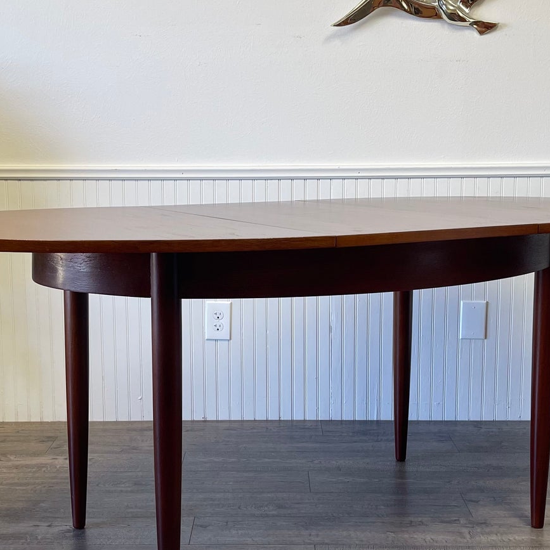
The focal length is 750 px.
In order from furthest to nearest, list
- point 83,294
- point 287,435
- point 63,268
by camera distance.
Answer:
point 287,435, point 83,294, point 63,268

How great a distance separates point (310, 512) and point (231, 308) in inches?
28.7

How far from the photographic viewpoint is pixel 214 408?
2.14 meters

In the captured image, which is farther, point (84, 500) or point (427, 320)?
point (427, 320)

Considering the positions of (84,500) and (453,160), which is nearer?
(84,500)

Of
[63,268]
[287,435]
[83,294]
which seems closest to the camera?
[63,268]

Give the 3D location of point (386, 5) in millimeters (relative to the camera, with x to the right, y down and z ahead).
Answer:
(299, -723, 2011)

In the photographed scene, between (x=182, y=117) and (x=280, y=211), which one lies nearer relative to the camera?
(x=280, y=211)

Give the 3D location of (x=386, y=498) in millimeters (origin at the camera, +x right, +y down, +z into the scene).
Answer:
(238, 478, 1601)

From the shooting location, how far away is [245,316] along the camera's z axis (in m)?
2.12

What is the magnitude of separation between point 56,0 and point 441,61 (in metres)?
1.05

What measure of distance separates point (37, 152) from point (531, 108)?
137cm

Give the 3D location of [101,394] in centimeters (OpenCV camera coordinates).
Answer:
(-50, 34, 214)

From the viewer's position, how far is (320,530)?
4.76 ft

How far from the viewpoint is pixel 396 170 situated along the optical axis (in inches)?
81.9

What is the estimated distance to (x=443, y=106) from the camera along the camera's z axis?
6.78 feet

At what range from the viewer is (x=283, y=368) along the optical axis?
213cm

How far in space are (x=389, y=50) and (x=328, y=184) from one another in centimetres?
40

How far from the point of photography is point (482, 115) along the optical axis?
207 cm

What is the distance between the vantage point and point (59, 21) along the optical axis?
2.01m

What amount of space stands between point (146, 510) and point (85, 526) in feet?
0.43

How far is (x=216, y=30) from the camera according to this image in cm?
203

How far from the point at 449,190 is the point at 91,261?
127cm
